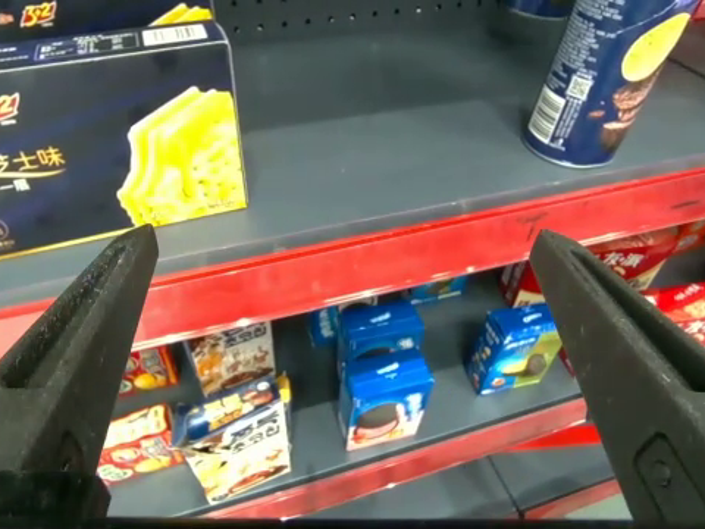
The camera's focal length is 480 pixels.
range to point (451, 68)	17.9 inches
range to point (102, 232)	10.4 inches
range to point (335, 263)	11.4 inches
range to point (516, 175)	13.7 inches
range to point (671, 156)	14.7 inches
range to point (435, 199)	12.7 inches
